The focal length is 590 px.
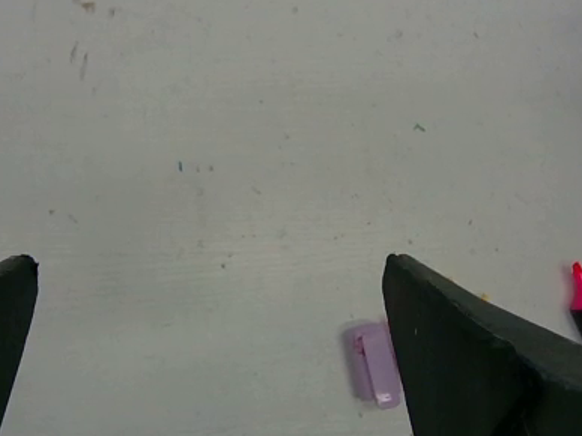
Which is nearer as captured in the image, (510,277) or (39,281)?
(39,281)

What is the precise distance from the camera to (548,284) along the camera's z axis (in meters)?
0.388

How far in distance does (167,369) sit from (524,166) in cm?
26.5

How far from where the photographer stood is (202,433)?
31.8 centimetres

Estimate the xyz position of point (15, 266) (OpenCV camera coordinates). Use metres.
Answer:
(-0.063, 0.011, 0.132)

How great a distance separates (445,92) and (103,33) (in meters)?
0.229

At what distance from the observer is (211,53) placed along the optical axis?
0.363 metres

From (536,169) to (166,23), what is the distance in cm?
26.4

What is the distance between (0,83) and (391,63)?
0.248 meters

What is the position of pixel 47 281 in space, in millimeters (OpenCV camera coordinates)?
(-133, 35, 313)

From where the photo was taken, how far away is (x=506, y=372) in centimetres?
8.9

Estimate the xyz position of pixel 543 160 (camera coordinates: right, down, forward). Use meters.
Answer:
(0.171, -0.040, 0.407)

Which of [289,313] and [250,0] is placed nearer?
[289,313]

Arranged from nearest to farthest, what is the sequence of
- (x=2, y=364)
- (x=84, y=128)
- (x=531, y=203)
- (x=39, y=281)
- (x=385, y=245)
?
1. (x=2, y=364)
2. (x=39, y=281)
3. (x=84, y=128)
4. (x=385, y=245)
5. (x=531, y=203)

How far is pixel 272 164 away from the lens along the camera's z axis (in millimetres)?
358

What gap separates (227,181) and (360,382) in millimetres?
138

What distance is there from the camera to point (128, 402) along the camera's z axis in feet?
1.024

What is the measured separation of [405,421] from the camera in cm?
34.8

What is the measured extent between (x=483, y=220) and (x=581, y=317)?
8.2 centimetres

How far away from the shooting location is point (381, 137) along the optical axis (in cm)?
38.0

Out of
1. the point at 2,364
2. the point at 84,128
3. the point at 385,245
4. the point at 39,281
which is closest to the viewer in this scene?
the point at 2,364

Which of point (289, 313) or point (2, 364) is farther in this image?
point (289, 313)

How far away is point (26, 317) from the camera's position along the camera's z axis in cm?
13.8
